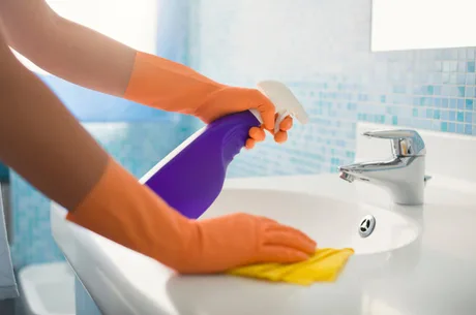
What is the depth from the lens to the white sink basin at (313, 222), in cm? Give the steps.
Edge pixels: (216, 199), (415, 240)
Real span across the line of sight ~ 33.3 cm
Span in the image = sqrt((415 - 216)**2 + (240 - 199)**2) = 203 px
Focal length ~ 610 px
Depth = focal length * real span / span in the image = 610 * 33.3 / 203 = 100.1 cm
